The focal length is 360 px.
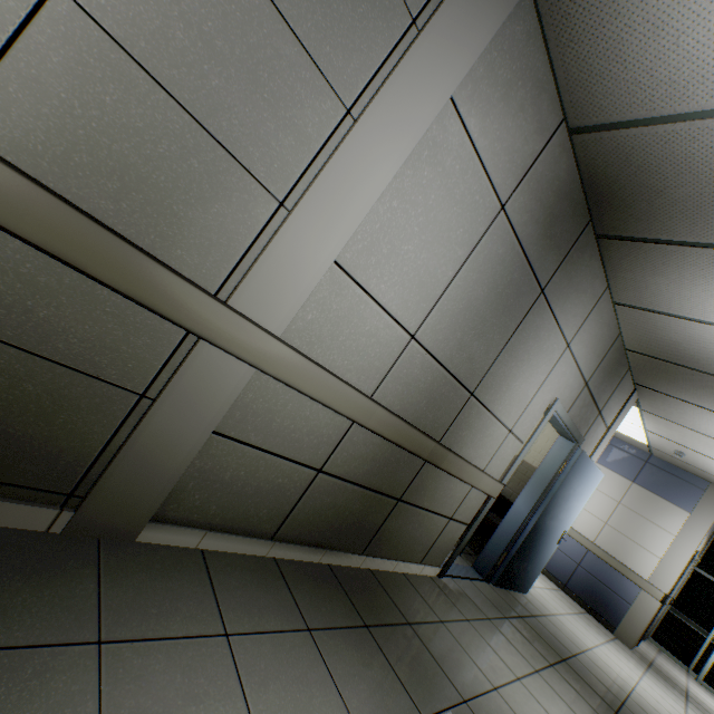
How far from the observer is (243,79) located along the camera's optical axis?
1270 millimetres

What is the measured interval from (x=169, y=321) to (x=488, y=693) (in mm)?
2972

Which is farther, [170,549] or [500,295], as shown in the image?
[500,295]

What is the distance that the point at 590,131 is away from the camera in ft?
7.34

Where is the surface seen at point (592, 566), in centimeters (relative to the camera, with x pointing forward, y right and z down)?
(704, 465, 413)

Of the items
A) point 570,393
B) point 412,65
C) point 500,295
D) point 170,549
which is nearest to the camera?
point 412,65

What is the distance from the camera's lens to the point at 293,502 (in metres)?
2.16

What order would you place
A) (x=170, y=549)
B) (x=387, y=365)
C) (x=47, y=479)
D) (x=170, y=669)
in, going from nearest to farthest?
(x=170, y=669)
(x=47, y=479)
(x=170, y=549)
(x=387, y=365)

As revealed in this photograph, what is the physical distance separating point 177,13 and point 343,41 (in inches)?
23.8

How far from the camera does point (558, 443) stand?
4621 millimetres

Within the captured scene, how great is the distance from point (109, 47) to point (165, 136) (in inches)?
9.6

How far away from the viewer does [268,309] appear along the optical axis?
160cm

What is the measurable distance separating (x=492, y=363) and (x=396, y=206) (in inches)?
61.4

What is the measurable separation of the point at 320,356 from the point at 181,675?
136 cm

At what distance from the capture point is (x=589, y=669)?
3.96 metres

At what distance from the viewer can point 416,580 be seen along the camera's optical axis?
10.5ft

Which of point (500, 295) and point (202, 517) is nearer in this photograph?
point (202, 517)

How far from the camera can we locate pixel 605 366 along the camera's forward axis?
4180mm

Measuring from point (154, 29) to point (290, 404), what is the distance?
4.96 feet

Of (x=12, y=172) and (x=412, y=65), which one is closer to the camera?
(x=12, y=172)

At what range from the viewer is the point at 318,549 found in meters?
2.41

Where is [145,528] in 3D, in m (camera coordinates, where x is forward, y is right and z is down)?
(1.66, -0.98, 0.79)

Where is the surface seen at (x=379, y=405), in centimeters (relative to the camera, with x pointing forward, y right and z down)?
(220, 14, 30)
